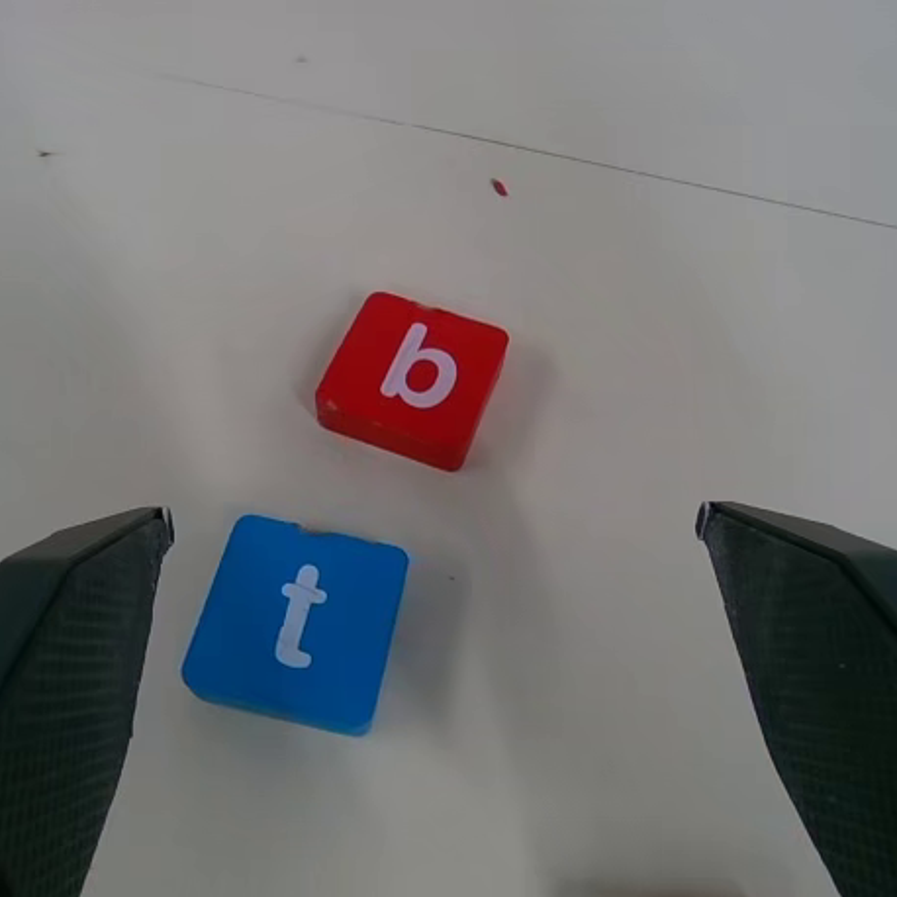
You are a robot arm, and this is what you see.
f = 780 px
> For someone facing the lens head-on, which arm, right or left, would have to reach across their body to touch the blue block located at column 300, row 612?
left
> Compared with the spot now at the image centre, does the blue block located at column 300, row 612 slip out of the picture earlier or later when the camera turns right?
earlier
